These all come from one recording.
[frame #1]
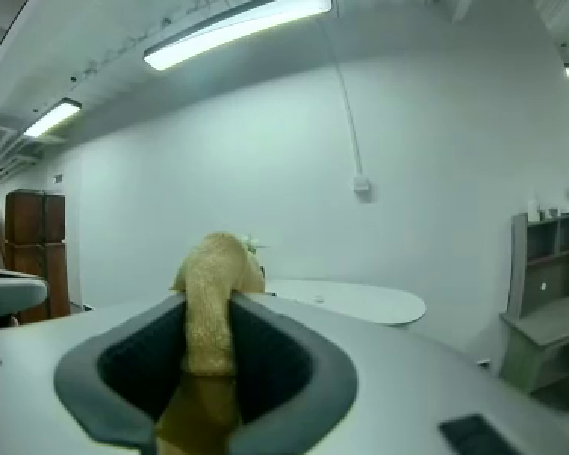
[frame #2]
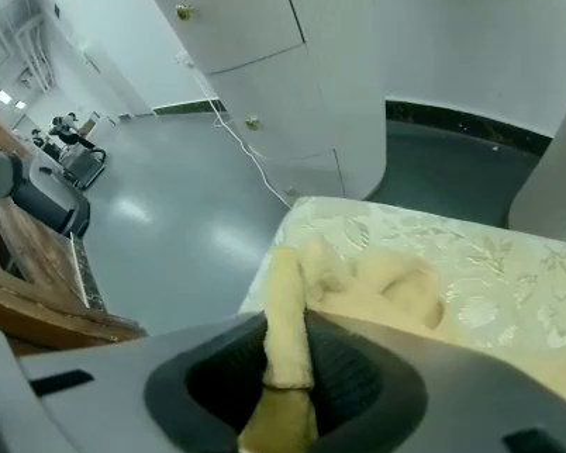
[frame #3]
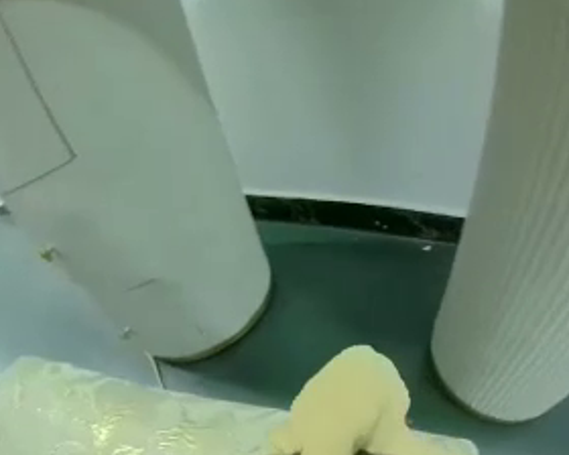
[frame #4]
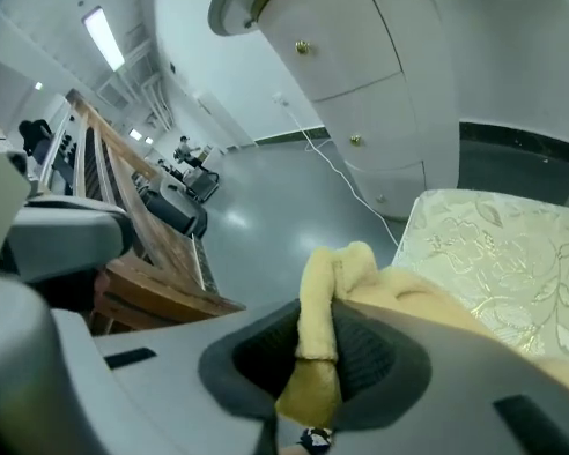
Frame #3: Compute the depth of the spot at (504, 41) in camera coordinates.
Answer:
0.247 meters
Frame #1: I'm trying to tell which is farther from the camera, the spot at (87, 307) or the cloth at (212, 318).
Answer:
The spot at (87, 307)
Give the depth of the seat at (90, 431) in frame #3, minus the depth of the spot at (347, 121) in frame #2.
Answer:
-0.243 meters
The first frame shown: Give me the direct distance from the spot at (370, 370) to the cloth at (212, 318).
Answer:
0.060 meters
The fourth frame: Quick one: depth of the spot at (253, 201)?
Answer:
1.476 meters
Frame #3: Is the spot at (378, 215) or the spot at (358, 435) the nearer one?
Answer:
The spot at (358, 435)
